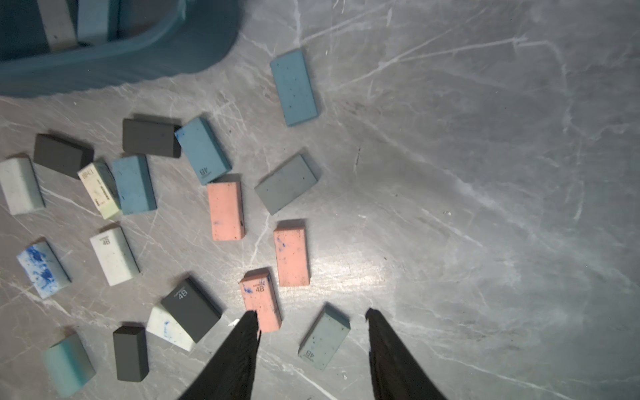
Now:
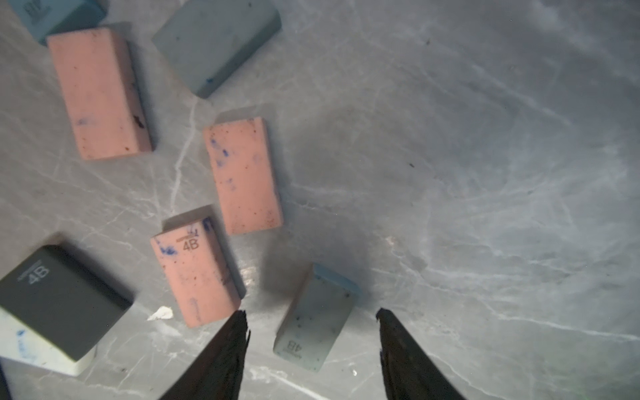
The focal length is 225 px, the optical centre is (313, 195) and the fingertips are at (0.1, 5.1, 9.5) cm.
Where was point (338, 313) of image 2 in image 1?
[337, 338]
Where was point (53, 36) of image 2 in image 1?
[210, 184]
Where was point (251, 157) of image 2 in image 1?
[296, 248]
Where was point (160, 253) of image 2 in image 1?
[244, 291]
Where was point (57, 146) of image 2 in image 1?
[197, 227]
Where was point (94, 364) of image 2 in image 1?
[195, 346]
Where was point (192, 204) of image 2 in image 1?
[260, 265]
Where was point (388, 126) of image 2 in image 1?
[372, 235]
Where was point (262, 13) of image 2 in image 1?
[309, 181]
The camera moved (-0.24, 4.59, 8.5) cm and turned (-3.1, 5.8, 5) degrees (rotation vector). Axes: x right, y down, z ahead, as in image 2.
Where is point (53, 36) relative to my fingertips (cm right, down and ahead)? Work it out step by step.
Match in image 1: (210, 184)
Lens distortion: small
With the camera's turn undone = (210, 184) rotated by (3.1, -5.8, -5) degrees = (179, 181)
Disparity in y = 181 − 36 = 145 px
Pixels from centre = 181 − 195 = -14 px
Depth = (focal length × move down − pixels from centre × move ahead) ÷ disparity = (225 × 4.59 − (-14) × 8.5) ÷ 145 = (1032.75 − (-119)) ÷ 145 = 1151.75 ÷ 145 = 7.9 cm
Right of the camera ≈ -9.2 cm
Down from the camera ≈ -5.3 cm
From the fingertips = (right, down, depth) − fingertips = (-9.2, -5.3, 7.9) − (0.1, 5.1, 9.5) = (-9.3, -10.4, -1.6) cm
Would the fingertips close on that exact spot? no
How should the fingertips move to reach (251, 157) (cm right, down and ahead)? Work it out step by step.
Match in image 1: (296, 248)
Lens distortion: small, but non-square pixels can throw off triangulation
Depth by eye ≈ 9.3 cm
Right of the camera = (x − centre x) × depth ÷ focal length = (251 − 313) × 9.3 ÷ 225 = -2.6 cm
Down from the camera = (y − centre y) × depth ÷ focal length = (157 − 195) × 9.3 ÷ 225 = -1.6 cm
From the fingertips = (right, down, depth) − fingertips = (-2.6, -1.6, 9.3) − (0.1, 5.1, 9.5) = (-2.7, -6.7, -0.2) cm
Would the fingertips close on that exact spot? no
